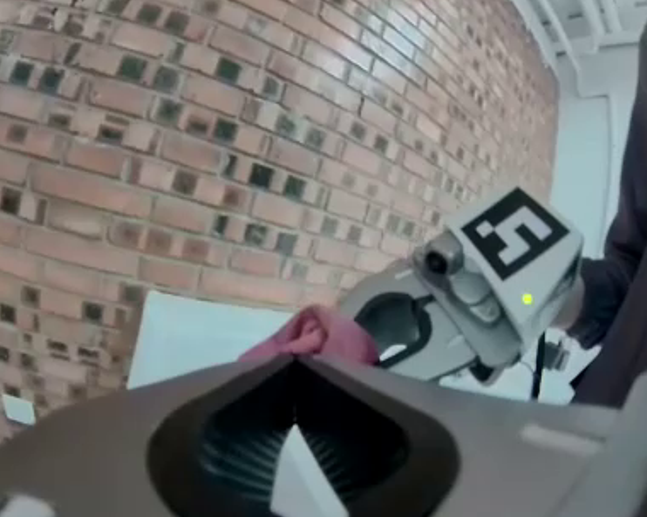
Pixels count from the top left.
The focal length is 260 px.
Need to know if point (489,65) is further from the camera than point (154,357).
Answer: Yes.
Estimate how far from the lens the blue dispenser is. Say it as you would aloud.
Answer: Blue dispenser not visible.
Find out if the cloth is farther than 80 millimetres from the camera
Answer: Yes.
